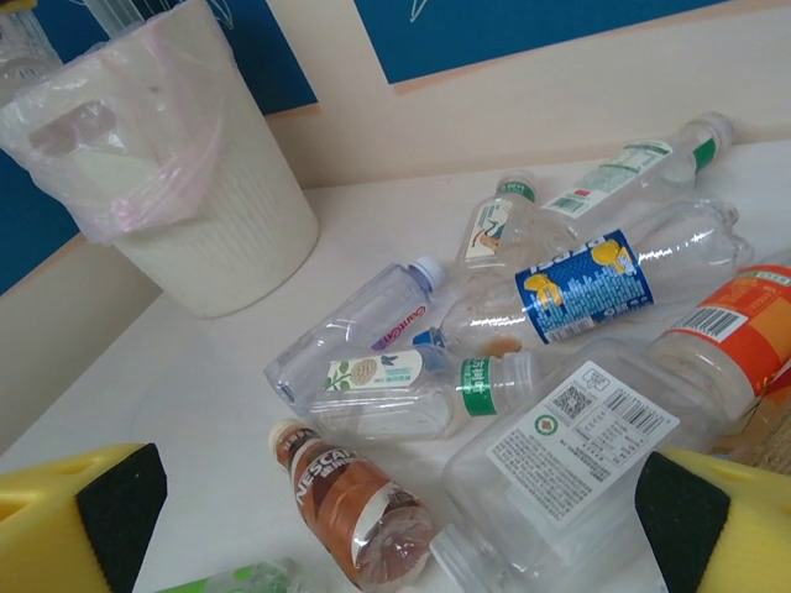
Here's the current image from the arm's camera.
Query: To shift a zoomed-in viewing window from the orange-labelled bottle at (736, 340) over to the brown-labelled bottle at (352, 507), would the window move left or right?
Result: left
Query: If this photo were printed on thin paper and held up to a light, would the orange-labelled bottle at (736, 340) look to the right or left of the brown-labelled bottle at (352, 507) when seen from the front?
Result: right
